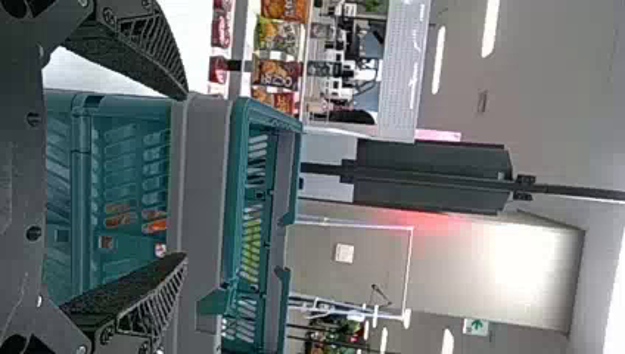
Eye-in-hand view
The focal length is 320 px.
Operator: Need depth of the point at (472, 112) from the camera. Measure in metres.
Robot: approximately 4.18 m
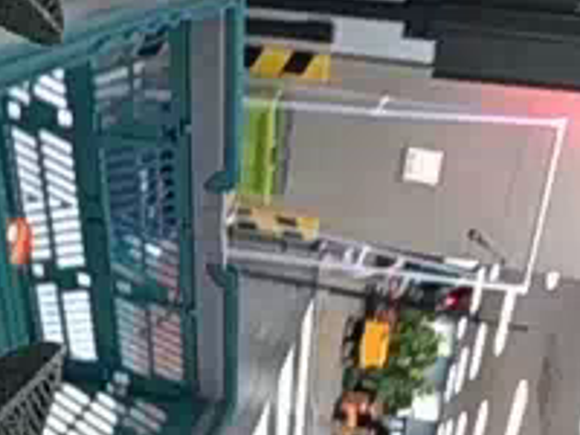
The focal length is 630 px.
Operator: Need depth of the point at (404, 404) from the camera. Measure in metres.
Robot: approximately 6.61 m
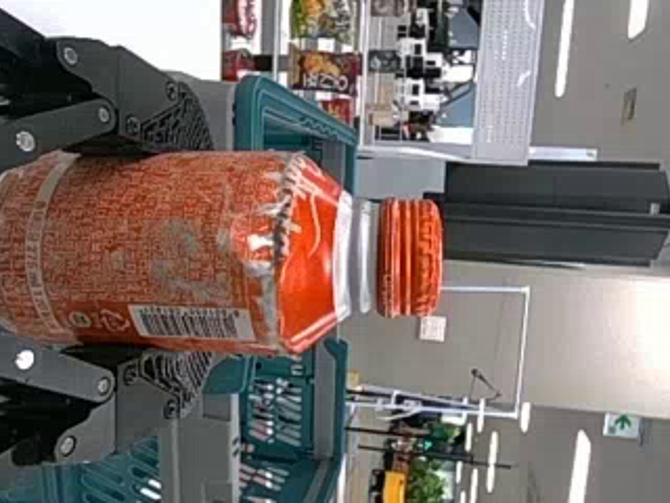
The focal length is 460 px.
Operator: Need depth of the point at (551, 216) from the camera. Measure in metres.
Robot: approximately 1.35 m
